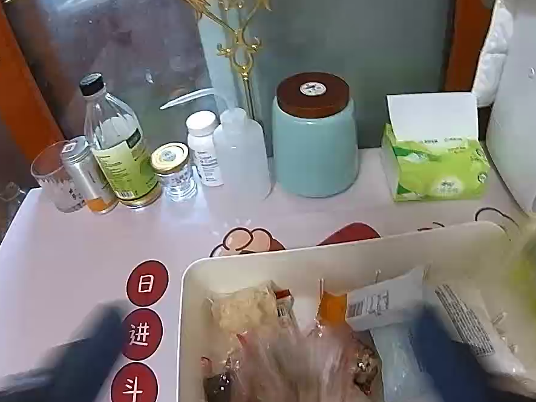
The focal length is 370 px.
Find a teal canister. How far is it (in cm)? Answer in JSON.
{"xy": [314, 141], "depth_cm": 41.7}
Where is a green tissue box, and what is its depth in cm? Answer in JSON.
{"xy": [434, 159], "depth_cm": 42.1}
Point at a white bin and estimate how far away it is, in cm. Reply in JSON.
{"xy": [201, 274], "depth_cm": 34.5}
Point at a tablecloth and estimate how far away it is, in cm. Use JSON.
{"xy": [74, 256], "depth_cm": 47.1}
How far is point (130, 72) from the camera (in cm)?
46.7
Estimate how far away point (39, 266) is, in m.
0.466
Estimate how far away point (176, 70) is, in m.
0.472
